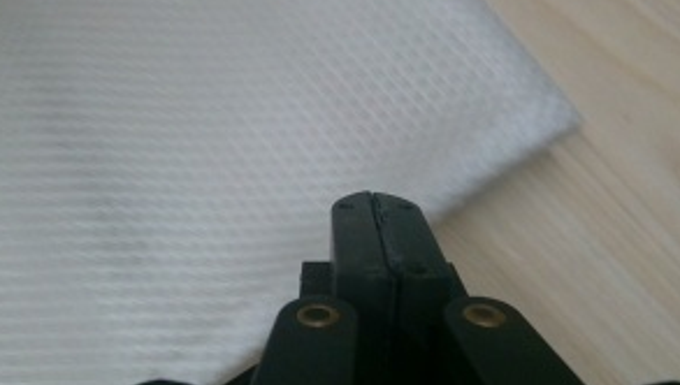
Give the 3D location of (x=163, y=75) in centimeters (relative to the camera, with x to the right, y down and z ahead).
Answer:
(-5.3, -3.5, 14.9)

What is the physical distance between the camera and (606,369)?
0.126 meters

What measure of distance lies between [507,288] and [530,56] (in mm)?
66

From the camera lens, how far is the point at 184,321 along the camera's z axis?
118 millimetres

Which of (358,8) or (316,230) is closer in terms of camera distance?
(316,230)

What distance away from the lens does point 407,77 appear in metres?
0.147

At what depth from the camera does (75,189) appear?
0.141 m

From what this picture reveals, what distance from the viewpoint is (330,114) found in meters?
0.145

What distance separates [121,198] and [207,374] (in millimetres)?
58

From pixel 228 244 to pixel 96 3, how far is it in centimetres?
9.0

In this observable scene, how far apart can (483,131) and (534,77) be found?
0.071ft

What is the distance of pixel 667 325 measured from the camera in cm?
12.8

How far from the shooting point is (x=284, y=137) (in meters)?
0.145

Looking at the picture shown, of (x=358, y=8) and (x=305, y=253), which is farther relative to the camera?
(x=358, y=8)

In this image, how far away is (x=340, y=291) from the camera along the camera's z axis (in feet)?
0.263

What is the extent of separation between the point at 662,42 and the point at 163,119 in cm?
14.5

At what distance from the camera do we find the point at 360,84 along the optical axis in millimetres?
147

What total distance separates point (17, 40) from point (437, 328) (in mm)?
154

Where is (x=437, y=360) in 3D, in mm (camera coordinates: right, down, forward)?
(15, 25, 76)

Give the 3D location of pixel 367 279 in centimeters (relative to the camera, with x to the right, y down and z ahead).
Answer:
(0.4, 1.4, 7.9)
